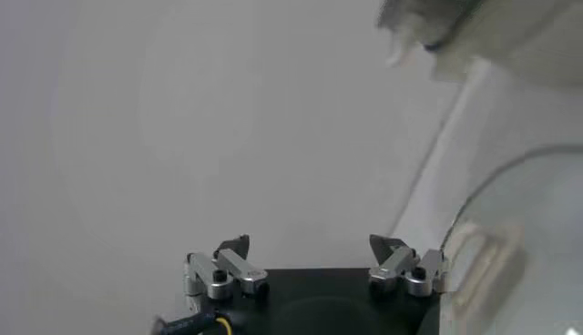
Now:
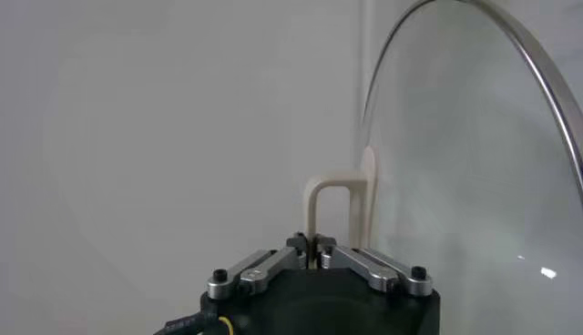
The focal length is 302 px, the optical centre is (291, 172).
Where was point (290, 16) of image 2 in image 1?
[407, 72]
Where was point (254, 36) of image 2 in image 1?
[372, 76]
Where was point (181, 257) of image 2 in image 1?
[234, 220]
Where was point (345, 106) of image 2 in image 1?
[419, 159]
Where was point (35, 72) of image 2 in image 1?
[196, 36]
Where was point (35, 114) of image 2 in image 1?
[181, 66]
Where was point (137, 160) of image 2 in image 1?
[237, 131]
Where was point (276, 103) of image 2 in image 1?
[365, 134]
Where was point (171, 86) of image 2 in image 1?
[291, 87]
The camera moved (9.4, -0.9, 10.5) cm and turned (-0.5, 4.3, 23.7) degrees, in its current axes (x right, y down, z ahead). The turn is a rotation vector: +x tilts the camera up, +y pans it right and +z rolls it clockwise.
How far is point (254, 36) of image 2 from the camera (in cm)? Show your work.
In image 1: (372, 76)
Lens distortion: small
With the camera's turn undone = (372, 76) rotated by (0.5, -4.3, -23.7) degrees = (304, 55)
Shift in x = 304 - 254 = 50 px
Pixels from centre = 304 - 291 = 13 px
Depth = (focal length · move right - pixels from centre · move ahead) / shift = (302 · 9.4 - 13 · 10.5) / 50 = (2838.8 - 136.5) / 50 = 2702.3 / 50 = 54.0 cm
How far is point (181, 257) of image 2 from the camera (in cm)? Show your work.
In image 1: (234, 220)
Lens distortion: small
With the camera's turn undone = (234, 220) rotated by (0.5, -4.3, -23.7) degrees = (235, 242)
Shift in x = 235 - 181 = 54 px
Pixels from centre = 235 - 291 = -56 px
Depth = (focal length · move right - pixels from centre · move ahead) / shift = (302 · 9.4 - (-56) · 10.5) / 54 = (2838.8 - (-588)) / 54 = 3426.8 / 54 = 63.5 cm
